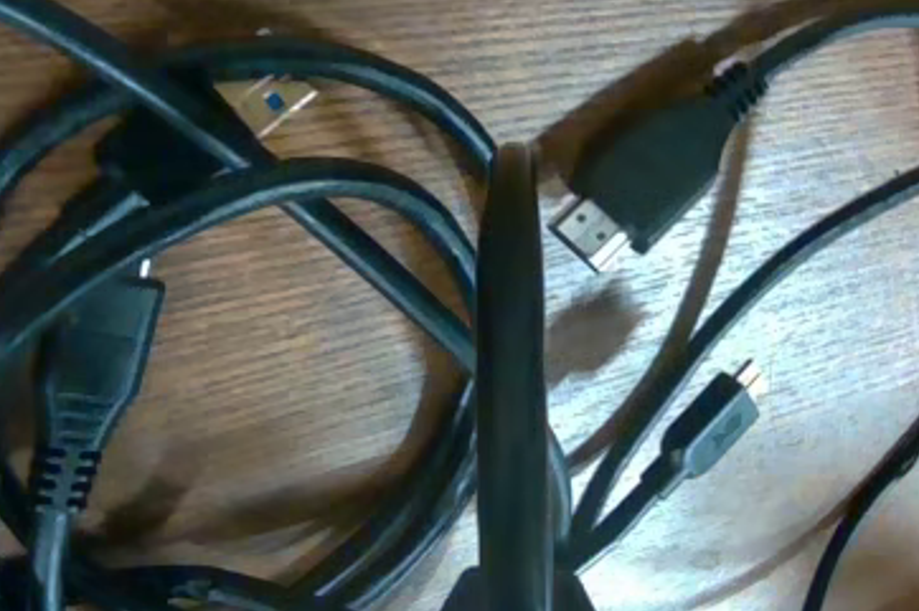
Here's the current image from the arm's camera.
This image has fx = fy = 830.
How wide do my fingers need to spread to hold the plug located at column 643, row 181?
around 2.1 centimeters
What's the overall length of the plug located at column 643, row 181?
around 5.0 centimeters
